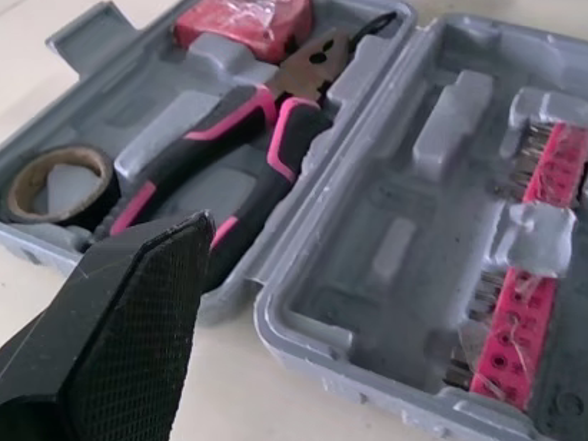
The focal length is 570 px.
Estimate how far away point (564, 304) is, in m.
0.189
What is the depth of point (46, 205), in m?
0.219
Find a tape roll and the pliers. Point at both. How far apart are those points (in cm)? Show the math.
Tape roll: at (29, 182), depth: about 22.2 cm
Pliers: at (286, 103), depth: about 24.3 cm
Offset across the image: about 10.4 cm
Depth offset = 24.3 - 22.2 = 2.1 cm
Distance = sqrt(offset across the image^2 + depth offset^2) = sqrt(10.4^2 + 2.1^2) = 10.6 cm
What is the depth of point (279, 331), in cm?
17.1
